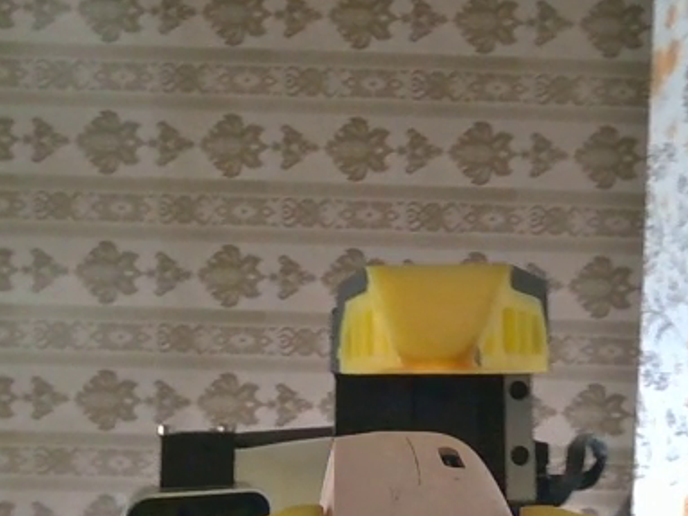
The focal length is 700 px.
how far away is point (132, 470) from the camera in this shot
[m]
0.803 m
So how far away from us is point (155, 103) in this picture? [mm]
790 mm
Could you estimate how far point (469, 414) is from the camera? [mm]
211 mm
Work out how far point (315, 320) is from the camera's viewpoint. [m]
0.780 m
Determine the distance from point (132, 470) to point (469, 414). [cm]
67.9 cm
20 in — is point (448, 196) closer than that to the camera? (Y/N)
N
